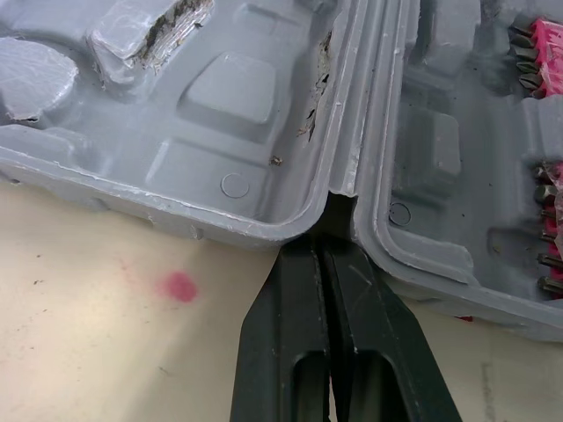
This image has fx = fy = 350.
### Range to point (x=541, y=57)?
(1) 22 centimeters (2) 13 centimeters
(2)

### what depth is the tool case at (x=220, y=105) at
(1) 22 centimeters (2) 10 centimeters
(2)

### Checking: how far is point (x=319, y=126) from my camera right now?
(1) 9 centimeters (2) 6 centimeters (3) 15 centimeters (4) 3 centimeters
(1)

### Need to know the nearer one: point (x=399, y=198) or point (x=41, y=184).
(1) point (x=41, y=184) (2) point (x=399, y=198)
(1)

### i need the depth for point (x=60, y=75)
(1) 9 centimeters (2) 17 centimeters
(1)

